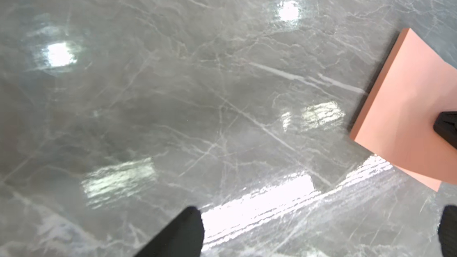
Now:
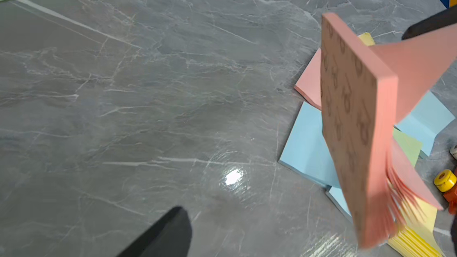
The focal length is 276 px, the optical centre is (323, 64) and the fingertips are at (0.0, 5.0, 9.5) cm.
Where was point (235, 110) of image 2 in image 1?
[420, 28]
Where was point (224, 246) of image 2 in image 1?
[373, 211]
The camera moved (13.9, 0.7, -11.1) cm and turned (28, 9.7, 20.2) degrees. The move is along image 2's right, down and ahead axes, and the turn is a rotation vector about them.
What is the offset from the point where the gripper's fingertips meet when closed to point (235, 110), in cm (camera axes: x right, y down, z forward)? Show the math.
Same point in image 1: (420, 28)
Lens distortion: small
Corrected for the turn = (420, 28) rotated by (-28, -9.7, -20.2) degrees = (378, 140)
Shift in x = 378 - 235 = 143 px
Pixels from centre = 378 - 323 = 55 px
Depth = (focal length · move right - pixels from centre · move ahead) / shift = (276 · 13.9 - 55 · (-11.1)) / 143 = (3836.4 - (-610.5)) / 143 = 4446.9 / 143 = 31.1 cm
Right of the camera ≈ -9.9 cm
Down from the camera ≈ 4.8 cm
Offset = (right, down, depth) - fingertips = (-9.9, 4.8, 31.1) - (0.0, 5.0, 9.5) = (-9.9, -0.2, 21.6) cm
Would closing now pinch that exact spot? no
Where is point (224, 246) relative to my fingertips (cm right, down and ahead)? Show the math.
Same point in image 1: (373, 211)
Lens distortion: small
Corrected for the turn = (373, 211) rotated by (-28, -9.7, -20.2) degrees = (440, 415)
Shift in x = 440 - 224 = 216 px
Pixels from centre = 440 - 323 = 117 px
Depth = (focal length · move right - pixels from centre · move ahead) / shift = (276 · 13.9 - 117 · (-11.1)) / 216 = (3836.4 - (-1298.7)) / 216 = 5135.1 / 216 = 23.8 cm
Right of the camera ≈ -8.5 cm
Down from the camera ≈ 14.7 cm
Offset = (right, down, depth) - fingertips = (-8.5, 14.7, 23.8) - (0.0, 5.0, 9.5) = (-8.5, 9.7, 14.3) cm
Would closing now pinch that exact spot? no
